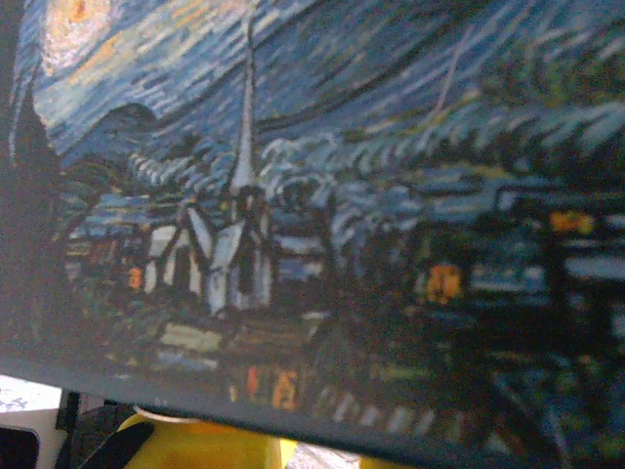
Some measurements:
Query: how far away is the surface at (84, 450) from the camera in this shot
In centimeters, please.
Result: Roughly 14.7 centimeters
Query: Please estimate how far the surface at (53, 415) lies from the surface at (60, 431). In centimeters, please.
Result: Roughly 0.7 centimeters
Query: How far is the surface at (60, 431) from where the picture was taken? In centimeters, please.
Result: Roughly 14.5 centimeters
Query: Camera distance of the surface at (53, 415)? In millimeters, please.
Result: Roughly 146 millimeters
